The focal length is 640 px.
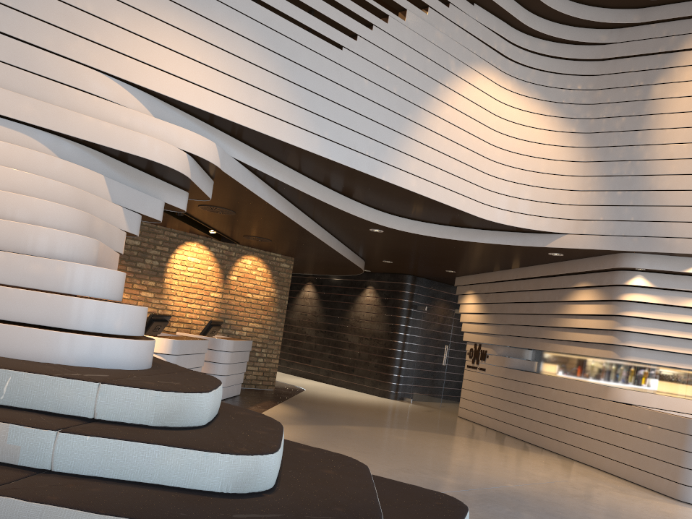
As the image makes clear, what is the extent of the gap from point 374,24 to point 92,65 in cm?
293

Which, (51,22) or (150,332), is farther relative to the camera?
(150,332)

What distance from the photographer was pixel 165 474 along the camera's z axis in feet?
8.13

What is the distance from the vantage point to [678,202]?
7.26 metres

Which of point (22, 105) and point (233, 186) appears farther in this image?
point (233, 186)

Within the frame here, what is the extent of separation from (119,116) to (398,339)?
9.55m

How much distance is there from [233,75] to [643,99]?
4.98m

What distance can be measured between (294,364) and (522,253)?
8452 millimetres

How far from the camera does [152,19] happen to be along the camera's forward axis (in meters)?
5.01

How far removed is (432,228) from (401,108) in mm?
2134

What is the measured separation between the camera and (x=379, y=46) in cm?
660

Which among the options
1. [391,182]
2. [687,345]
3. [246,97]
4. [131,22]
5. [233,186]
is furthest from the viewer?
[687,345]

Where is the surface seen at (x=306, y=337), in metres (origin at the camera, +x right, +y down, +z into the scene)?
(-0.97, 1.93, 15.72)

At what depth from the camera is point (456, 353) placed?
499 inches

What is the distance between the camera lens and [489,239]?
838cm

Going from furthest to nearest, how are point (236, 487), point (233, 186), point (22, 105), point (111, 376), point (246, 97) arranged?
point (233, 186)
point (246, 97)
point (22, 105)
point (111, 376)
point (236, 487)

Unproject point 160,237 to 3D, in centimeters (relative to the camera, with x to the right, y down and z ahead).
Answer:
(-299, -35, 1038)

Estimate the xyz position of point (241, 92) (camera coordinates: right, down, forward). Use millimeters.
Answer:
(-876, -1393, 5530)

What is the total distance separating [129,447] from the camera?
2482 millimetres

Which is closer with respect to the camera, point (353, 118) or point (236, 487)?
point (236, 487)

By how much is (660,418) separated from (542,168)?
3.30 metres

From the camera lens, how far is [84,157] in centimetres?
472

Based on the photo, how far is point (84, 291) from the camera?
3439mm
